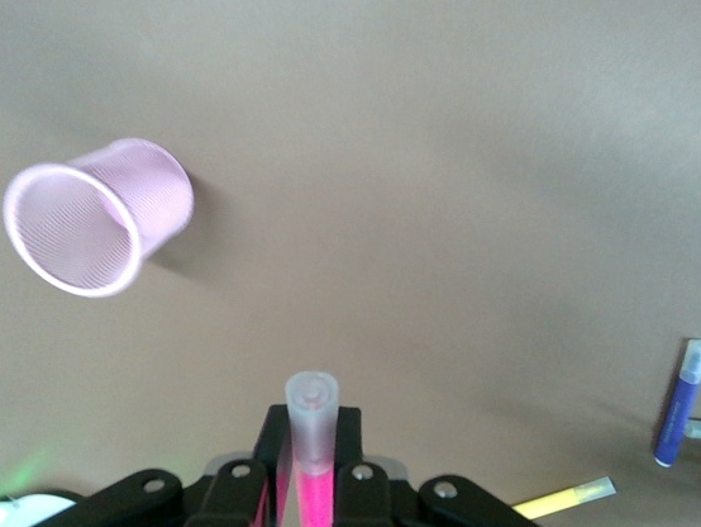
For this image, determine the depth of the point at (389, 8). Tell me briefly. From the lens, the point at (389, 8) is about 32.4 centimeters away.
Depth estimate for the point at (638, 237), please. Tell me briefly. The point at (638, 237) is at a depth of 37.0 centimeters.
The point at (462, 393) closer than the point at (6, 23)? No
